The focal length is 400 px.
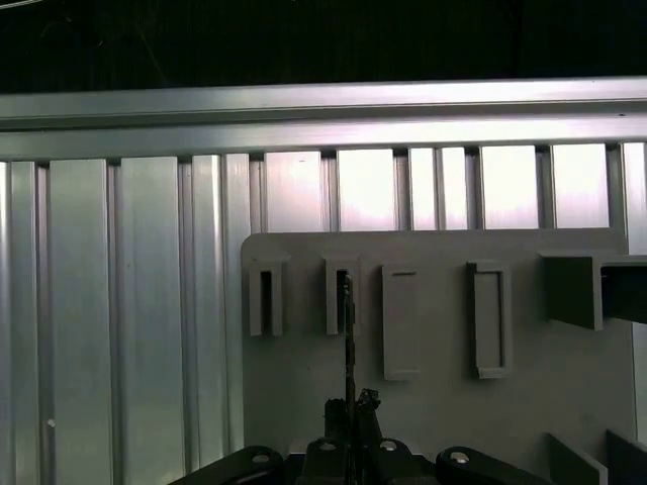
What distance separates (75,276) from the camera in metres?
0.216

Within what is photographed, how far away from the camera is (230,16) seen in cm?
101.6

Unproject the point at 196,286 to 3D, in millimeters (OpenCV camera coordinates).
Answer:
(-68, 21, 217)

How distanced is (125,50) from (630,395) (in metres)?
1.194

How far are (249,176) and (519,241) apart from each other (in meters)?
0.149

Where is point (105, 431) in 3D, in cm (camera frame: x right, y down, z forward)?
(-11.7, 10.0, 21.4)

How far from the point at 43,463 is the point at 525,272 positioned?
0.279m

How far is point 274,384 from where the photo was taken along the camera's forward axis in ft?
0.690

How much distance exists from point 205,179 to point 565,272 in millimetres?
190

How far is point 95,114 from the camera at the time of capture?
0.710 feet

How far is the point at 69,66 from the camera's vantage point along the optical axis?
101.2cm

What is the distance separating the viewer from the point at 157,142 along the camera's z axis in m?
0.219

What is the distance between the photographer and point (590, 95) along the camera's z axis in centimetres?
21.9

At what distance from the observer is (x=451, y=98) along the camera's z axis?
8.61 inches

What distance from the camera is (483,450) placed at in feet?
0.689

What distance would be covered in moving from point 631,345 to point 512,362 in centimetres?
7.3

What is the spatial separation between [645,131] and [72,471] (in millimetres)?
366

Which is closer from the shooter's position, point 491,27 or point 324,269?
point 324,269

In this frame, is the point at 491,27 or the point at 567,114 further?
the point at 491,27

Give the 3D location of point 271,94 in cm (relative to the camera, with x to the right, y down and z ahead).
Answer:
(-2.8, -8.4, 21.8)
